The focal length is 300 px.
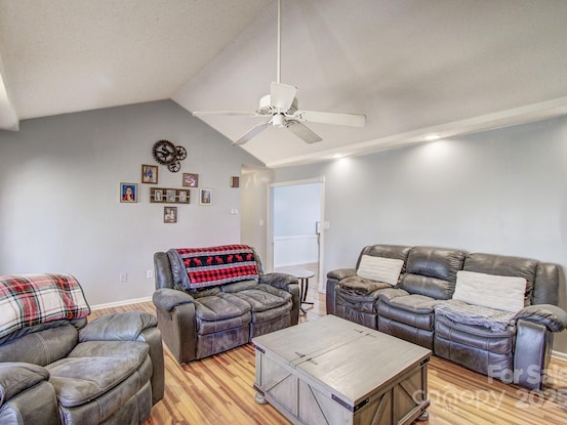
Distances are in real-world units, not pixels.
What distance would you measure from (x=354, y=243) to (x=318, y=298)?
110 cm

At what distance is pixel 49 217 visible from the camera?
372 cm

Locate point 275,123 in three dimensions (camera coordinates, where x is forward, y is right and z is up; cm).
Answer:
(230, -7, 70)

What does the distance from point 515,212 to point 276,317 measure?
2.81m

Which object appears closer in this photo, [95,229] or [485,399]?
[485,399]

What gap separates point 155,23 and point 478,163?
365 cm

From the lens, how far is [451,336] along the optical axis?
9.34ft

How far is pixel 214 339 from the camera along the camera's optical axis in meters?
2.82

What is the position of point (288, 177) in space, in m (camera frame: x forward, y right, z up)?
(5.98, 0.09, 0.70)

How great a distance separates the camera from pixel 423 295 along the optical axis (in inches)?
136

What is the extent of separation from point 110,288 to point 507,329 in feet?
15.4

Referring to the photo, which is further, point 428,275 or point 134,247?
point 134,247

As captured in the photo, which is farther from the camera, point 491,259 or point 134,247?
point 134,247

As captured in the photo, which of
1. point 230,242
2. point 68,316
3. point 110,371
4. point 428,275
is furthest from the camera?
point 230,242

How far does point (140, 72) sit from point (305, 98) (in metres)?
1.91

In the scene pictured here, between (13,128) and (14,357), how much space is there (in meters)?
3.04

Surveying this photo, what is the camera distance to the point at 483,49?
2.54 m

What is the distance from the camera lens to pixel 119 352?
6.02 feet

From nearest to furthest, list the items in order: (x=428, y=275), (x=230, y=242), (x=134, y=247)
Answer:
(x=428, y=275) < (x=134, y=247) < (x=230, y=242)

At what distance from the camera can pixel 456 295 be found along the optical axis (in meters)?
3.23

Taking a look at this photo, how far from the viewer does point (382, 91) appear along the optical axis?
3281 millimetres

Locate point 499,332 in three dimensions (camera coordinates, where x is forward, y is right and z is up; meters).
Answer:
(2.58, 1.79, -1.00)

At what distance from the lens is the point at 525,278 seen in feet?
9.90
